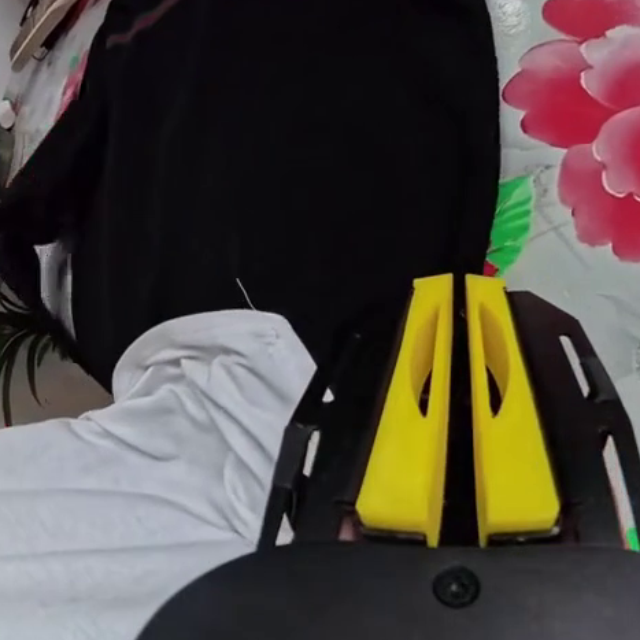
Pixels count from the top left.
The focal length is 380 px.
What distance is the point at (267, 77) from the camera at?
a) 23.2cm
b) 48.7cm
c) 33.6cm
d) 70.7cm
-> a
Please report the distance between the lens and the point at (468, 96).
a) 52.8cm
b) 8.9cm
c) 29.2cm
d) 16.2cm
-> d
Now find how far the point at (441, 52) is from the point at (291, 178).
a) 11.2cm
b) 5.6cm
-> a
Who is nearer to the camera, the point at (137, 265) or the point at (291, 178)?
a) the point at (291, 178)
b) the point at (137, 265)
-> a
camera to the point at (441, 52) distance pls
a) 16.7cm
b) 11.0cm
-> a
